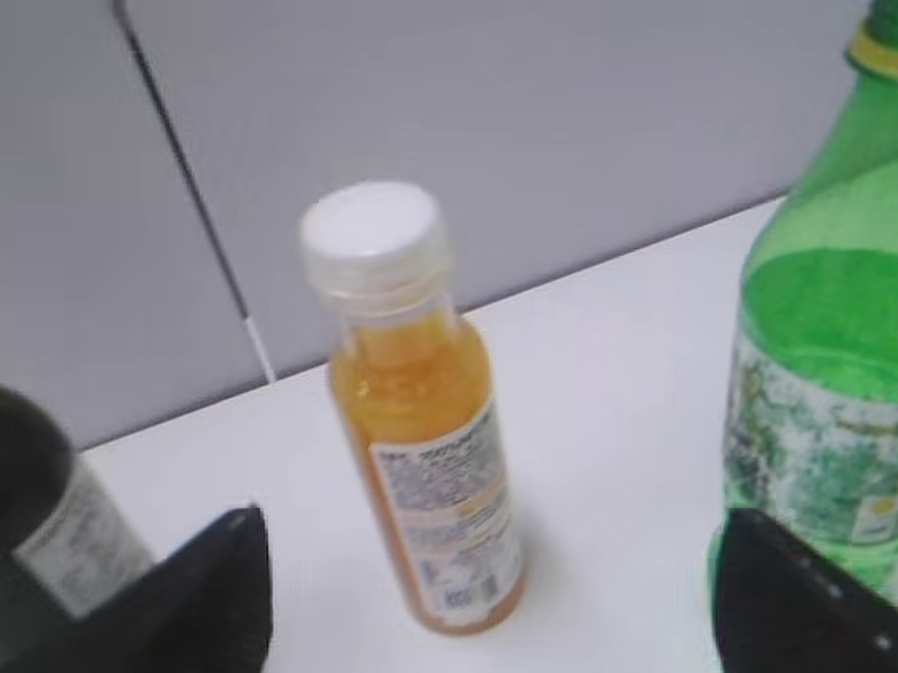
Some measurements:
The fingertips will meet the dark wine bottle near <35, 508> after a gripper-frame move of 0.118 m to the left, 0.037 m down and 0.078 m forward.
